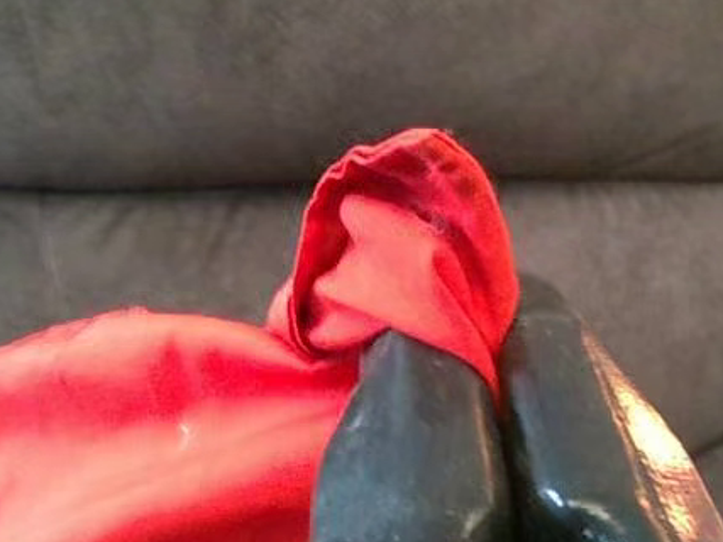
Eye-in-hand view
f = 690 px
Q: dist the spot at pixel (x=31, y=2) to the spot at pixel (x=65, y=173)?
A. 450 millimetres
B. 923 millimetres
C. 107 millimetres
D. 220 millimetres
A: C
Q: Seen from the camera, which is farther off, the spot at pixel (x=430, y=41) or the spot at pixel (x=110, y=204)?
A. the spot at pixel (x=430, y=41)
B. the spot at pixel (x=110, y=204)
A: B
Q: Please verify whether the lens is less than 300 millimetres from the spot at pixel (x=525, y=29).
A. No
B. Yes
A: A
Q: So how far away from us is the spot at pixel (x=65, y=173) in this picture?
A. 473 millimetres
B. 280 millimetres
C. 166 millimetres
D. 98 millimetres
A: A
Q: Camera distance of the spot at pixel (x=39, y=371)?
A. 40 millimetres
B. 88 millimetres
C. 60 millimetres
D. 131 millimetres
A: D
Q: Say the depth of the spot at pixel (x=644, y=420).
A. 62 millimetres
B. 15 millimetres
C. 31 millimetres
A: A
